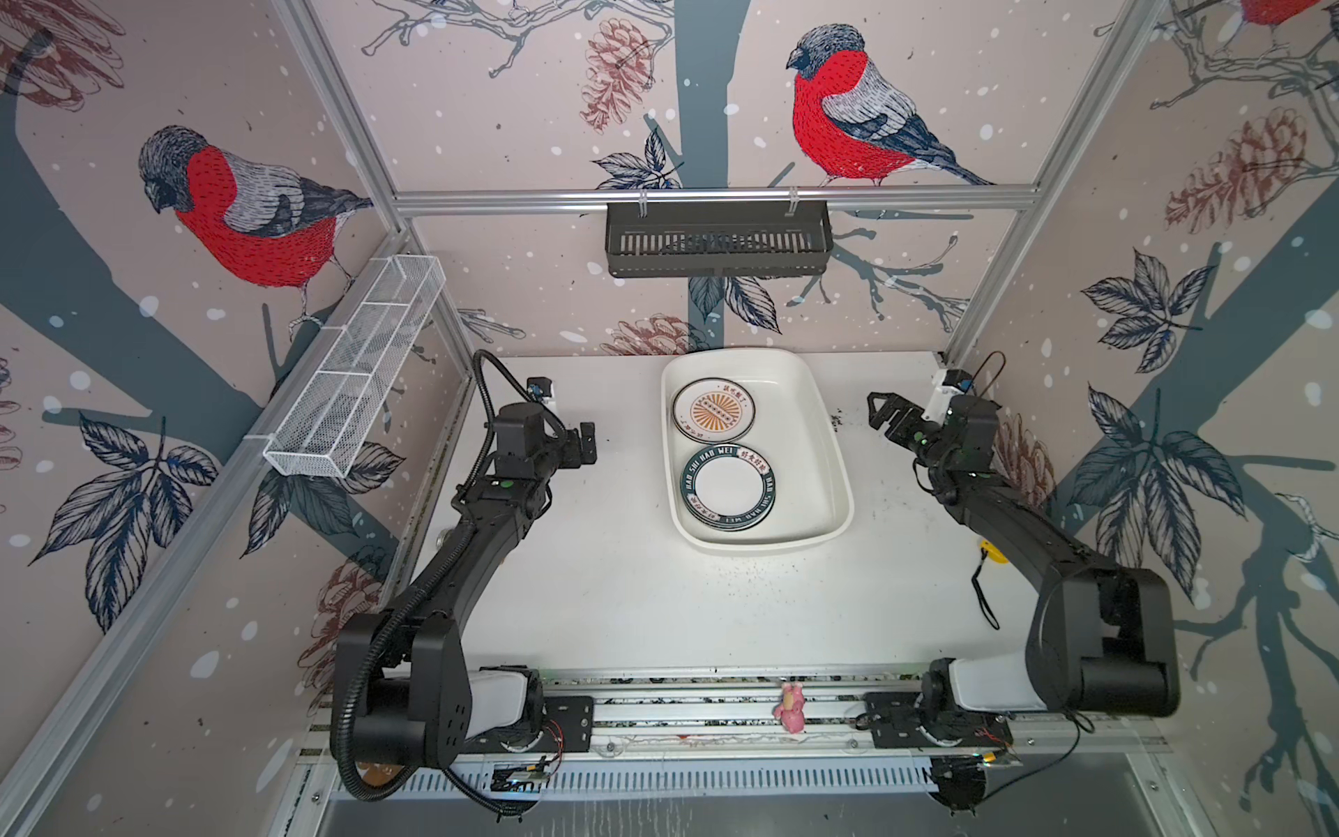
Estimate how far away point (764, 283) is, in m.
1.128
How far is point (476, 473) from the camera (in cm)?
65.4
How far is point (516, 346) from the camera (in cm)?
124.0
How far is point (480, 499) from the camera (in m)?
0.606
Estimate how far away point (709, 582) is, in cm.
88.8
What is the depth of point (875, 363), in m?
1.231
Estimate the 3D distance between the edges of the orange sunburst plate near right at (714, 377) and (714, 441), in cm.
15.9
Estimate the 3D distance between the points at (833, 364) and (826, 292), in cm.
19.2
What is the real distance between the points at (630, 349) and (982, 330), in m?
0.826
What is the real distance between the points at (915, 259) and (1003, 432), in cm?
41.3
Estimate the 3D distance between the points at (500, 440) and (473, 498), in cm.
8.2
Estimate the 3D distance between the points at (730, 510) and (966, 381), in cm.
44.8
